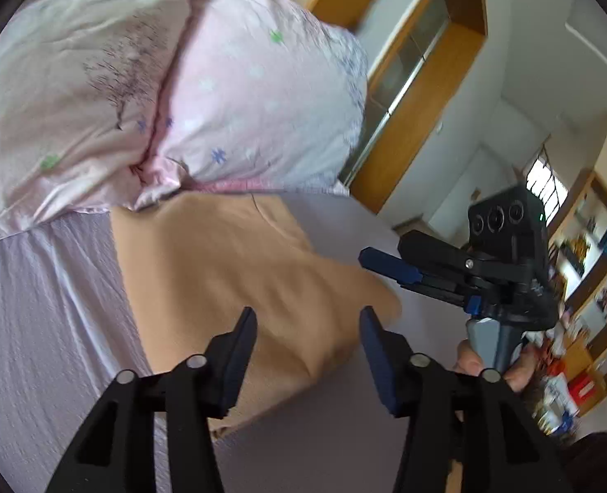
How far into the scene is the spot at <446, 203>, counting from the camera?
I'd say 3.868 meters.

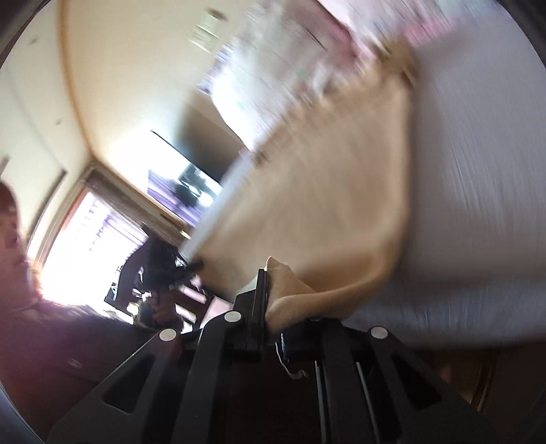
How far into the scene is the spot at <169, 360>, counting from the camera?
I'd say 0.052 meters.

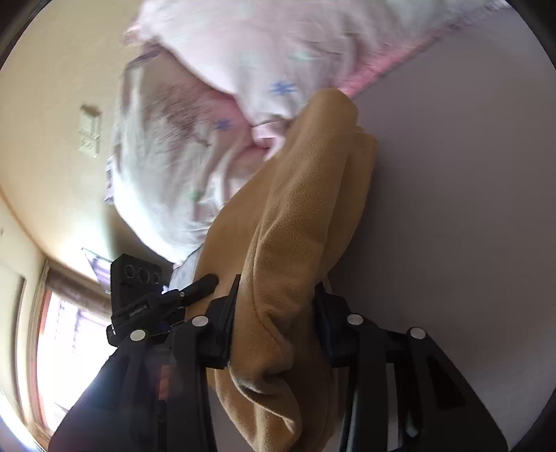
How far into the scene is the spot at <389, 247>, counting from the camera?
I'd say 0.124 meters.

